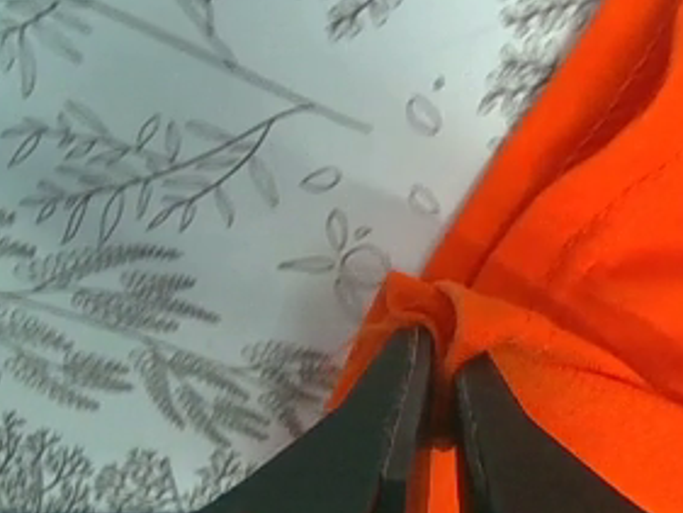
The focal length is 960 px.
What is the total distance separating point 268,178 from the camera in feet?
0.543

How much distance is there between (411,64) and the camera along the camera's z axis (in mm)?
157

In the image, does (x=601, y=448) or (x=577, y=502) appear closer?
(x=577, y=502)

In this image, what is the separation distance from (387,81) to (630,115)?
0.040 m

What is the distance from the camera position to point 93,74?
0.161 meters

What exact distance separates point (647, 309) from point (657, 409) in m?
0.018

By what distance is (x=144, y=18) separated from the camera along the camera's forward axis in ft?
0.515

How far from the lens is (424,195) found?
0.165 meters

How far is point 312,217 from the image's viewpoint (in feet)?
0.551

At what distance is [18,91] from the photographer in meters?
0.162

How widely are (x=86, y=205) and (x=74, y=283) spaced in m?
0.015

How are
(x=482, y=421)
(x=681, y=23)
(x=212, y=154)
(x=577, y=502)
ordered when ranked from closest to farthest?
(x=577, y=502) → (x=482, y=421) → (x=681, y=23) → (x=212, y=154)

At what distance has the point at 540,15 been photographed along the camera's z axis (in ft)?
0.502

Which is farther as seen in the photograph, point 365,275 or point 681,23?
point 365,275

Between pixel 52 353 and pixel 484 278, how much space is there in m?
0.080

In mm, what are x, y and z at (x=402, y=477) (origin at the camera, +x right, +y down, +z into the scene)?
(6, 23, 98)

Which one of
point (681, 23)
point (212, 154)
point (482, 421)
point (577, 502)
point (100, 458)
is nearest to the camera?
point (577, 502)

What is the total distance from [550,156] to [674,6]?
0.031 metres

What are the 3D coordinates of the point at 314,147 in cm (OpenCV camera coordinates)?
(-0.4, -1.9, 16.3)

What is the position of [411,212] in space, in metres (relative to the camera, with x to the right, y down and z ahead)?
(0.013, -0.008, 0.167)

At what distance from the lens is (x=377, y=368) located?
12.7 centimetres

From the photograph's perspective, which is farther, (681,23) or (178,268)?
(178,268)

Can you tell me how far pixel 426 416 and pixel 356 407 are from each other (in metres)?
0.022
